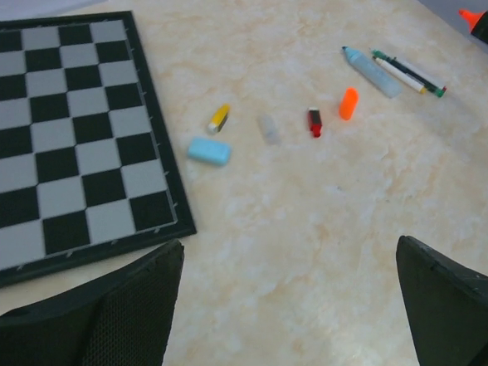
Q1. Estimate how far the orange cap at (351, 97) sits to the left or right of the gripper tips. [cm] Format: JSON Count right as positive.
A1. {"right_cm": 7.0}

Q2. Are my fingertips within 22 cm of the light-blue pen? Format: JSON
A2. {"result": false}

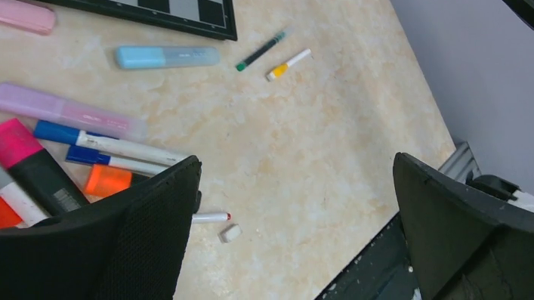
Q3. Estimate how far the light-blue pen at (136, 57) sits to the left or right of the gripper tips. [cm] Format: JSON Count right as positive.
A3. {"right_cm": -16.7}

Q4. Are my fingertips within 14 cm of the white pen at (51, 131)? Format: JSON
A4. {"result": false}

